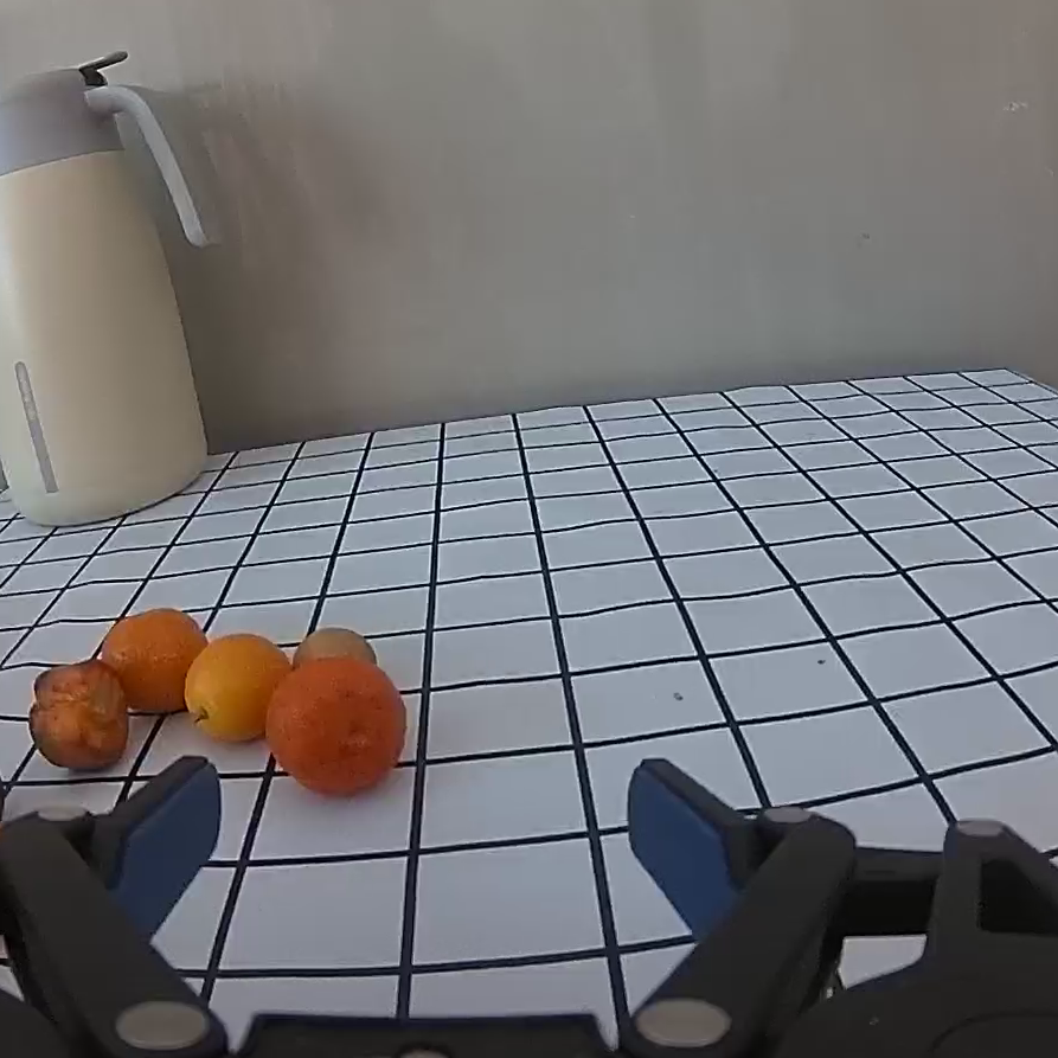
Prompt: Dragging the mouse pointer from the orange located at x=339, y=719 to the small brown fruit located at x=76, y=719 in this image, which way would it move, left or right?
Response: left

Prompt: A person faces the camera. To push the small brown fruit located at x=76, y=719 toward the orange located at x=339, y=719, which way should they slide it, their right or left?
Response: left

